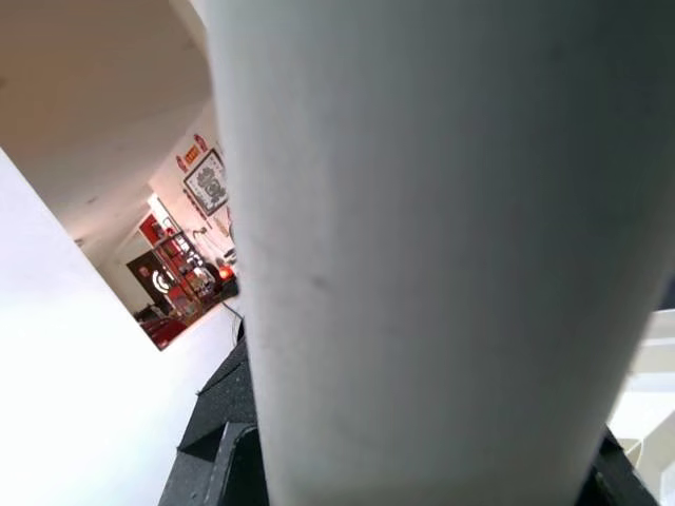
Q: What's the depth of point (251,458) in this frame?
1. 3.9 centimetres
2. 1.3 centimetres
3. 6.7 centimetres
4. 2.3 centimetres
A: 3.
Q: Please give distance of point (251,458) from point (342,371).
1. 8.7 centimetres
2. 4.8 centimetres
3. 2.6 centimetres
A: 3.
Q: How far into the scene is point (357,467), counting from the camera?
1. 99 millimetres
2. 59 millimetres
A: 2.
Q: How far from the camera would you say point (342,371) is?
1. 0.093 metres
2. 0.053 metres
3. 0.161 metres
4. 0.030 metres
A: 2.
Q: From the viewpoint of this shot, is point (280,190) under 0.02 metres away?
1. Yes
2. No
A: 2.
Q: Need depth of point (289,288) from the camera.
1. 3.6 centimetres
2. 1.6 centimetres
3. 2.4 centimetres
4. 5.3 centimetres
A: 4.
